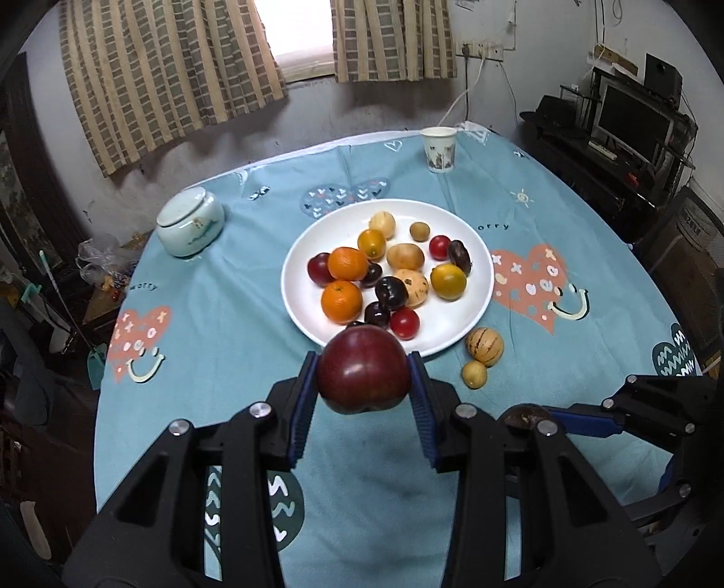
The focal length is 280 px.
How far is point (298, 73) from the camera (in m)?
0.801
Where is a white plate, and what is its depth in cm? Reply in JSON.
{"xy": [446, 321], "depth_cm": 29.5}
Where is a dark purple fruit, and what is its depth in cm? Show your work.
Position in the image: (390, 291)
Edge pixels: (383, 277), (399, 308)
Size in pixels = sqrt((399 - 383)^2 + (308 - 277)^2) = 35 px
True size ≈ 3.4 cm
Depth = focal length * true size / size in pixels = 280 * 3.4 / 35 = 27.2 cm
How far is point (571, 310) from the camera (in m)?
0.285
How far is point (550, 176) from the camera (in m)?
0.453
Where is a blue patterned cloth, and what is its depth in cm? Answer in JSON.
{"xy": [363, 513], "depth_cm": 18.5}
